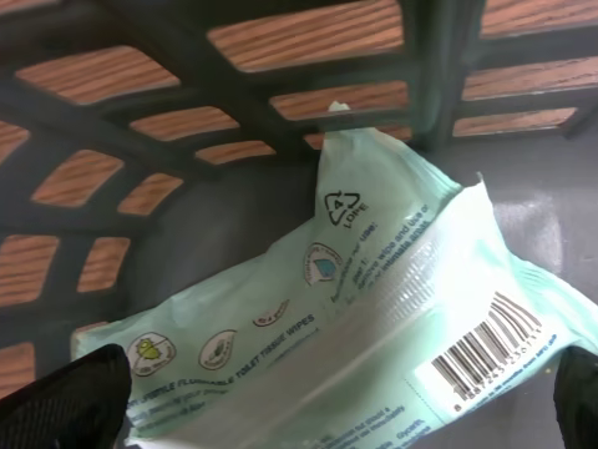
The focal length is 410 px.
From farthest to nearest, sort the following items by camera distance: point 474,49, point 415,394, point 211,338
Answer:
point 211,338 → point 415,394 → point 474,49

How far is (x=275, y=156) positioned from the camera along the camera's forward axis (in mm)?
114

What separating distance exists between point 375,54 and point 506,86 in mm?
28

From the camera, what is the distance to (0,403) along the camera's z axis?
0.068 metres

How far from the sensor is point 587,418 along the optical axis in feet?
0.239

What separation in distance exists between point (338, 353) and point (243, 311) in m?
0.032

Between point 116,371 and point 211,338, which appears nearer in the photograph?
point 116,371

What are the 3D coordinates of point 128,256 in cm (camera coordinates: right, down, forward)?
(-5.1, 1.0, 12.8)

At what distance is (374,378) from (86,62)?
0.077 meters

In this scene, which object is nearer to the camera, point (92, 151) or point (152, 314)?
point (92, 151)

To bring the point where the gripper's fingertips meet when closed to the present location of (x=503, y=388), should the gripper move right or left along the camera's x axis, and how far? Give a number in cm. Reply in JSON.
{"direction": "right", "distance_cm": 3.6}

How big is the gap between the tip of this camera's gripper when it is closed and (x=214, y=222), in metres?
0.060

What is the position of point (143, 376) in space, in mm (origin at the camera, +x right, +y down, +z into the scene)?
(-39, 38, 105)

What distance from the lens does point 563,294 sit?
0.093 metres

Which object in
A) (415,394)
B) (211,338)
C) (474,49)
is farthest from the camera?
(211,338)

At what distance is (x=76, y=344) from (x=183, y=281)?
3.3 cm

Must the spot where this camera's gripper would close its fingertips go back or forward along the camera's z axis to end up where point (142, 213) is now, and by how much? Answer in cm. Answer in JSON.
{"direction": "forward", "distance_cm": 2.7}

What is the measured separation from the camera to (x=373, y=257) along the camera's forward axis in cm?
8.8

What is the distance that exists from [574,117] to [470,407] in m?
0.067

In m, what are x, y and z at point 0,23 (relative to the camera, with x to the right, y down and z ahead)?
(-0.037, -0.025, 0.054)

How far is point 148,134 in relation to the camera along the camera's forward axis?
92 millimetres

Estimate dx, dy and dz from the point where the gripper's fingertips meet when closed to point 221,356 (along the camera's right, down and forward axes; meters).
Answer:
(-0.027, -0.001, 0.009)

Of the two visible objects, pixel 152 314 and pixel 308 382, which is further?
pixel 152 314

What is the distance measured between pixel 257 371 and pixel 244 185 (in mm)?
55

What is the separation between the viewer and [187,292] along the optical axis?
0.126m

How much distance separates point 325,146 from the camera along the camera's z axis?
9.7cm

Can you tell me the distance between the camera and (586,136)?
96 mm
